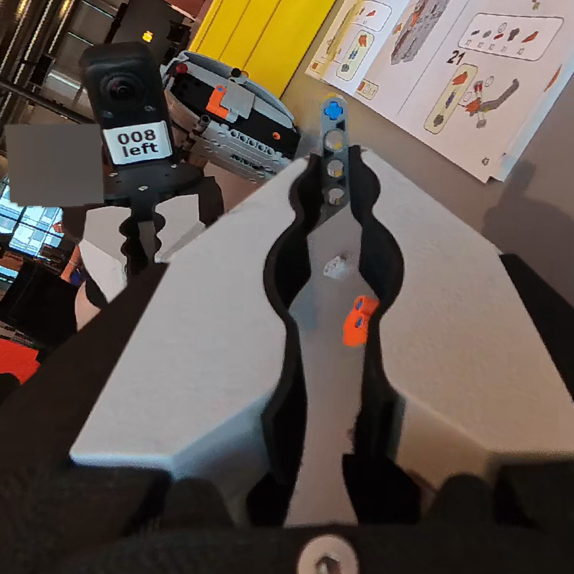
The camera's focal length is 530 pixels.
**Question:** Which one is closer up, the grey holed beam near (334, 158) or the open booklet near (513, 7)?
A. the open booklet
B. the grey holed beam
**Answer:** B. the grey holed beam

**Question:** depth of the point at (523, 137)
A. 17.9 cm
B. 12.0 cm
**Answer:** A. 17.9 cm

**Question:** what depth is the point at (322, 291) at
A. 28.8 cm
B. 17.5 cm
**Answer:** A. 28.8 cm

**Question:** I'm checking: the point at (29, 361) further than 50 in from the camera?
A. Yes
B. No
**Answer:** A. Yes

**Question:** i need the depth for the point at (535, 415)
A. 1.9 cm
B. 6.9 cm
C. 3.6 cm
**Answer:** B. 6.9 cm

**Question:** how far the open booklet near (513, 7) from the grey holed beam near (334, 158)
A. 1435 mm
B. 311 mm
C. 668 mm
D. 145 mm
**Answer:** D. 145 mm

